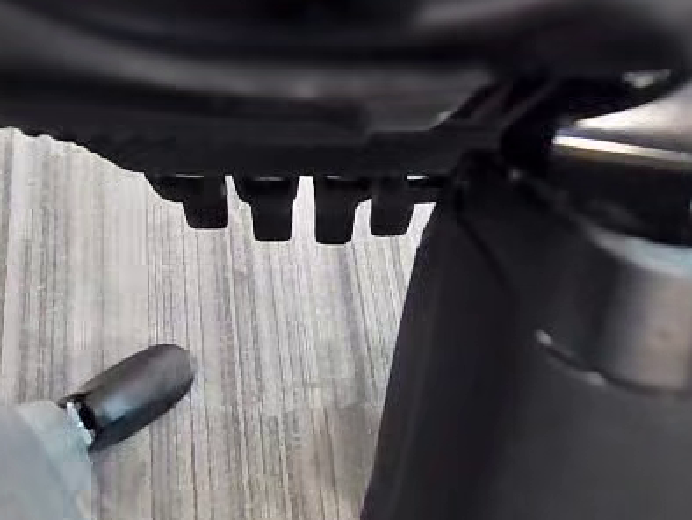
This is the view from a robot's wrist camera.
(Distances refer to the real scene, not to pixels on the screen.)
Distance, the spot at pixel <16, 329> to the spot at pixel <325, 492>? 0.37 m
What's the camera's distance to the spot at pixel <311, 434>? 0.58 m
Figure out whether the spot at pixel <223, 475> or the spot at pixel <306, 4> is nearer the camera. The spot at pixel <306, 4>
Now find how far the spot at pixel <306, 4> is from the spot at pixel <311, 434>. 0.57 m
